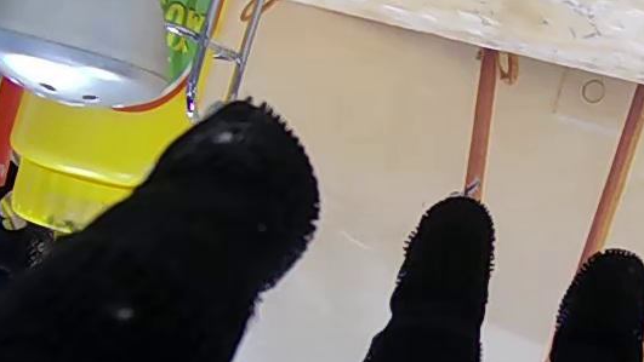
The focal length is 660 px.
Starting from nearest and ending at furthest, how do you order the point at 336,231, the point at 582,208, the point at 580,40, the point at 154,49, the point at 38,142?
1. the point at 154,49
2. the point at 38,142
3. the point at 580,40
4. the point at 582,208
5. the point at 336,231

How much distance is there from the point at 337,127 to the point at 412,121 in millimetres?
52

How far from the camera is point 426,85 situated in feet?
1.434

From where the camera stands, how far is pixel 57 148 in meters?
0.196

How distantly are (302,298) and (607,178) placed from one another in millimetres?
210

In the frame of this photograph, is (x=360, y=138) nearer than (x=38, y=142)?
No

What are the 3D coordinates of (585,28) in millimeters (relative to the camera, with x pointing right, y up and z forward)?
(121, 72, 293)

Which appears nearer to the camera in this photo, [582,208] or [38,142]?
[38,142]

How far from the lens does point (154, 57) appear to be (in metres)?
0.160

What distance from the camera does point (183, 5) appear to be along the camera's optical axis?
0.197m

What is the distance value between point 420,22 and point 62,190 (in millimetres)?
252

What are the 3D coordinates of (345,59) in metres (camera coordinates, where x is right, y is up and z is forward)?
(0.018, 0.081, 0.462)

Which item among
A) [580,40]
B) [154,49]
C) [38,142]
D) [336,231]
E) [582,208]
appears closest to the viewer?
[154,49]

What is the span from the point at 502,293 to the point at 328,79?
186 mm

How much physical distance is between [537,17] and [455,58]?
128 mm

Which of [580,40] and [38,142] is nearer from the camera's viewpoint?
[38,142]

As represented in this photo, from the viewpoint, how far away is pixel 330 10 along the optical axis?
46.7 centimetres

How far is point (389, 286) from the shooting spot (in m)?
0.426

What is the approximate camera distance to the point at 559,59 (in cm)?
36.2

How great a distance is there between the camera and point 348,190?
1.470 feet

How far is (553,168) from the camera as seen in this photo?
0.391 meters

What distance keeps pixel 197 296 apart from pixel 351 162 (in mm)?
379

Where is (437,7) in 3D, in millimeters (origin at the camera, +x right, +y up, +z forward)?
(62, 91, 354)
